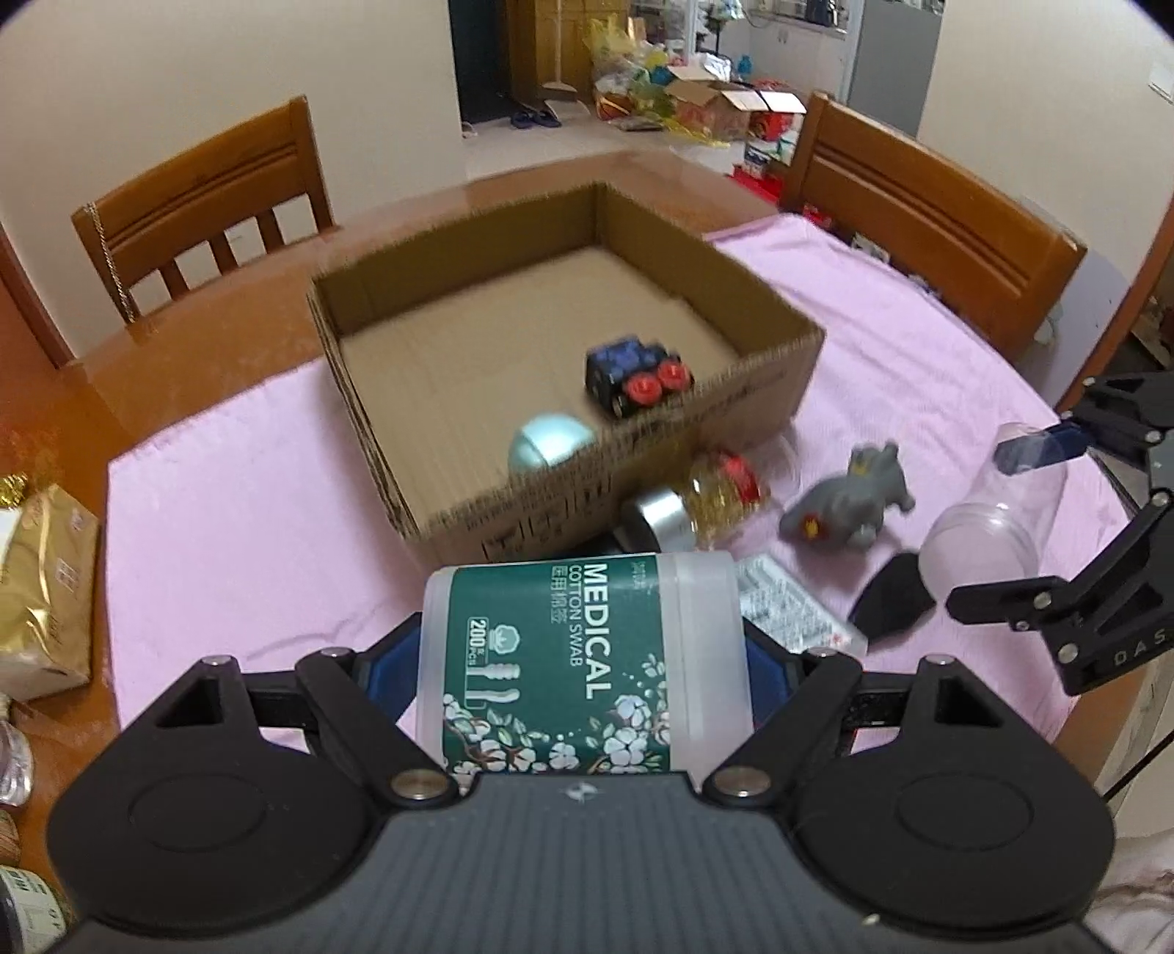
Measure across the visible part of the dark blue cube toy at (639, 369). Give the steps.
Real size: about 5.6 cm
Edges: (589, 393), (674, 354)
Apparent size = sqrt((674 - 589)^2 + (393 - 354)^2) = 94 px
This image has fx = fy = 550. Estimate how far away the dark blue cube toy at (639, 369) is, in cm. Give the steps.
Depth = focal length * real size / apparent size = 550 * 5.6 / 94 = 32.8 cm
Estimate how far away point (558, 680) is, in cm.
11.8
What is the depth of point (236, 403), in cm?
35.5
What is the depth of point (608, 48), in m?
2.722
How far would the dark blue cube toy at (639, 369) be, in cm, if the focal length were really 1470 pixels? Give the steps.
Depth = focal length * real size / apparent size = 1470 * 5.6 / 94 = 87.6 cm
